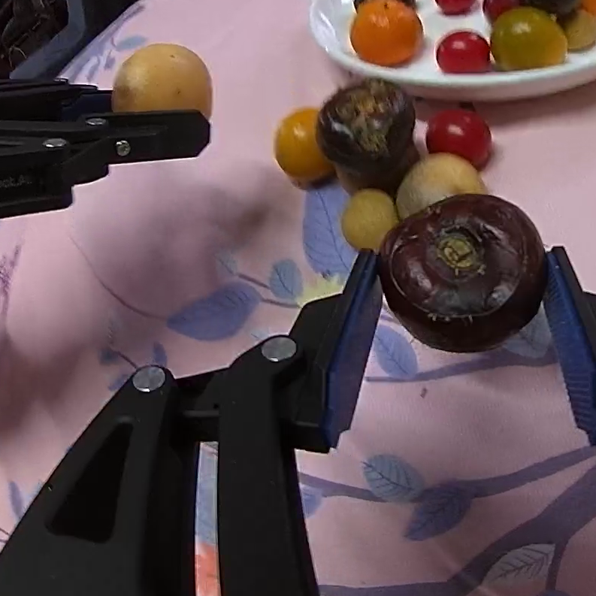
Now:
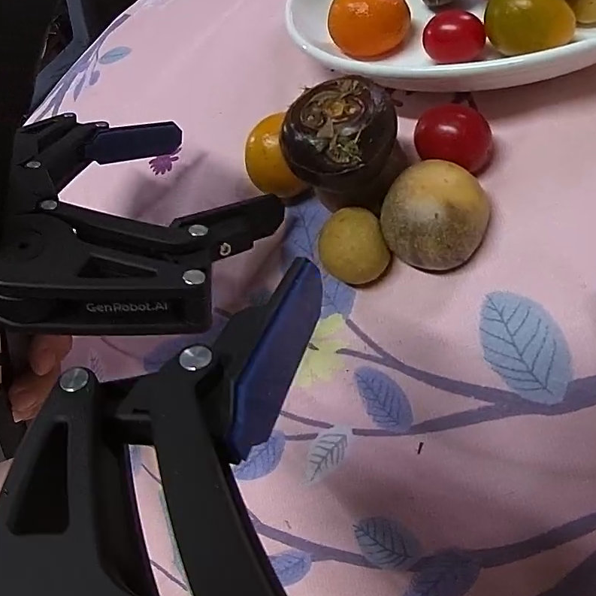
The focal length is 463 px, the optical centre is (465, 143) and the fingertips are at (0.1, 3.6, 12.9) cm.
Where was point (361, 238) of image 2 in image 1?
[380, 215]
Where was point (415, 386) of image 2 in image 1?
[421, 341]
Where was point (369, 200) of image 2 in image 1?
[387, 184]
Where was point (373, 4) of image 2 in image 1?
[392, 18]
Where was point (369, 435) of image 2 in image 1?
[379, 382]
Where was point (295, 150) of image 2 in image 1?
[331, 137]
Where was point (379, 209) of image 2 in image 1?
[395, 192]
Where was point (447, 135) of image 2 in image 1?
[454, 136]
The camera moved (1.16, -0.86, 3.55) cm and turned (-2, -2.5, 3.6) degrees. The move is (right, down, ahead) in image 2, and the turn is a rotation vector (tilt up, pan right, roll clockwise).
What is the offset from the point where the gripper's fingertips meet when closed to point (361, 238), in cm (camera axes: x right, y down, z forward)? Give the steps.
Same point in image 1: (380, 215)
Lens distortion: small
Without the rotation = (380, 215) rotated by (2, 2.5, -3.6) degrees = (405, 203)
Shift in x = 405 - 361 = 44 px
Pixels from centre = 405 - 465 = -60 px
Depth = (focal length · move right - pixels from centre · move ahead) / shift = (463 · 1.16 - (-60) · 3.55) / 44 = (537.08 - (-213)) / 44 = 750.08 / 44 = 17.0 cm
Right of the camera ≈ -4.0 cm
Down from the camera ≈ 3.6 cm
From the fingertips = (right, down, depth) - fingertips = (-4.0, 3.6, 17.0) - (0.1, 3.6, 12.9) = (-4.1, 0.0, 4.1) cm
Between the fingers? no
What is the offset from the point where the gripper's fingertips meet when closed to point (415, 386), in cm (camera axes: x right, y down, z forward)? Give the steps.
Same point in image 1: (421, 341)
Lens distortion: too large to triangulate
Depth by eye ≈ 14.0 cm
Right of the camera ≈ -1.7 cm
Down from the camera ≈ 8.2 cm
From the fingertips = (right, down, depth) - fingertips = (-1.7, 8.2, 14.0) - (0.1, 3.6, 12.9) = (-1.8, 4.6, 1.1) cm
Between the fingers? no
